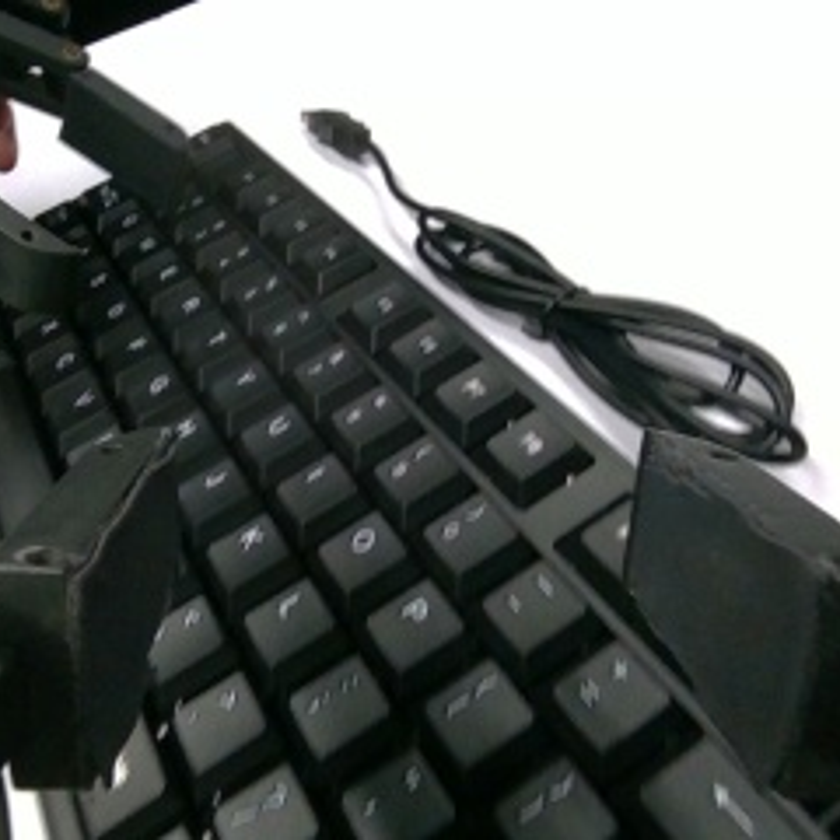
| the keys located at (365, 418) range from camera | 0.17 m |
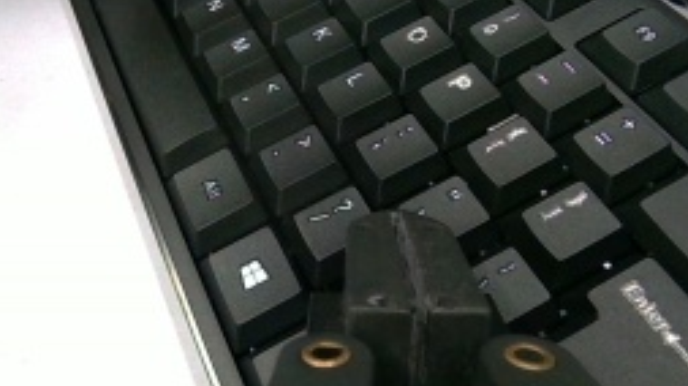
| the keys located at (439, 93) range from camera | 0.13 m |
